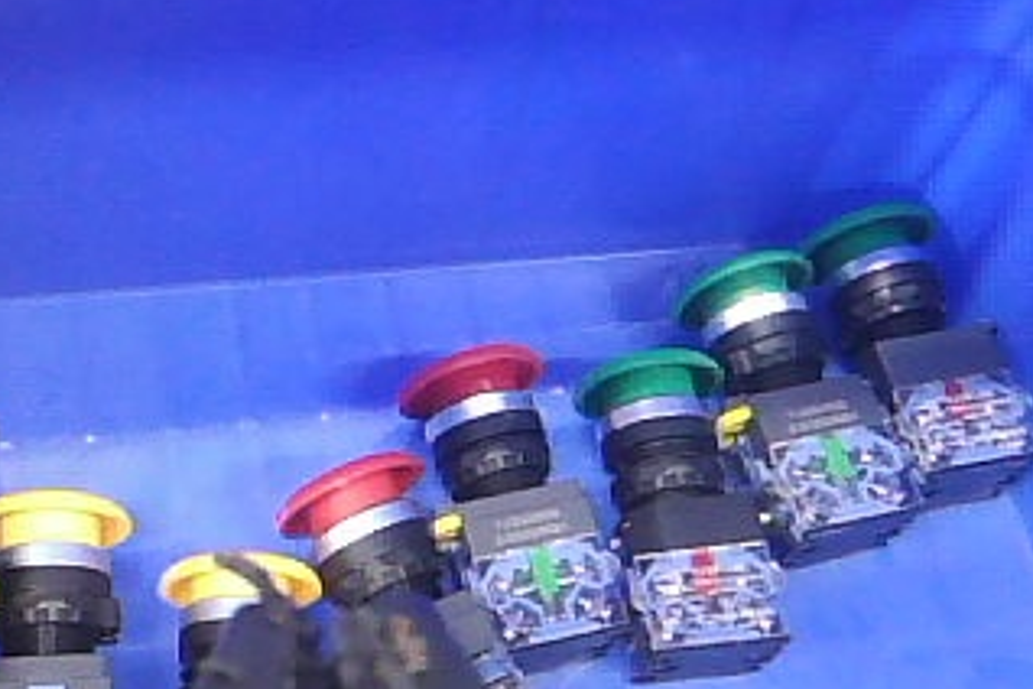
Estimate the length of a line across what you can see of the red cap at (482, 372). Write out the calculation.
Actual span ≈ 3.6 cm
Endpoints: (400, 396), (541, 356)
Span in the image = √((541 - 400)² + (396 - 356)²) = 147 px
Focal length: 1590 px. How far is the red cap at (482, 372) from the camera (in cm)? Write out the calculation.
Distance from the camera = focal length × actual span / span in the image = 1590 × 3.6 / 147 = 38.9 cm
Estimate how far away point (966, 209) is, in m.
0.427
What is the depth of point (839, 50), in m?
0.392
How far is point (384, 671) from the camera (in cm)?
10.1
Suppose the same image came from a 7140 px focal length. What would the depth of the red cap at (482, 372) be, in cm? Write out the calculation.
Distance from the camera = focal length × actual span / span in the image = 7140 × 3.6 / 147 = 174.9 cm
